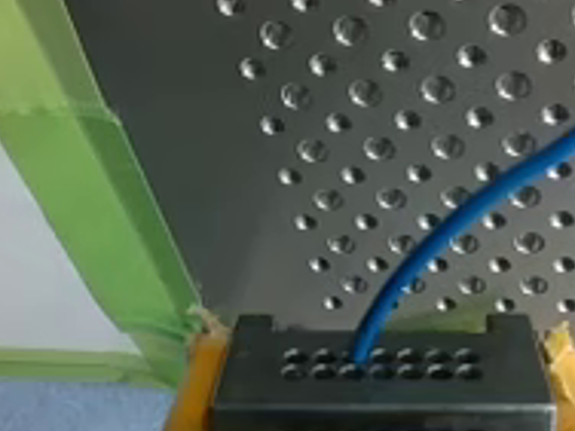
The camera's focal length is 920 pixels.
Seen from the camera, the spot at pixel (x=50, y=301) lies at a depth of 37.1 cm.
Along the camera's viewing axis, the spot at pixel (x=518, y=218) is 27.4 cm out.
The estimated depth of the spot at pixel (x=497, y=99) from the camera is 24.4 cm.
The spot at pixel (x=356, y=68) has a depth from the camera of 24.8 cm.
Along the camera's viewing axis, the spot at pixel (x=126, y=22) is 25.6 cm out.
From the spot at pixel (x=518, y=218) to the spot at pixel (x=545, y=221) it is 0.8 cm.
A string stretched from the spot at pixel (x=497, y=99) to the spot at pixel (x=50, y=301) would measure 20.6 cm.
From the lens, the spot at pixel (x=87, y=35) is about 26.3 cm away.
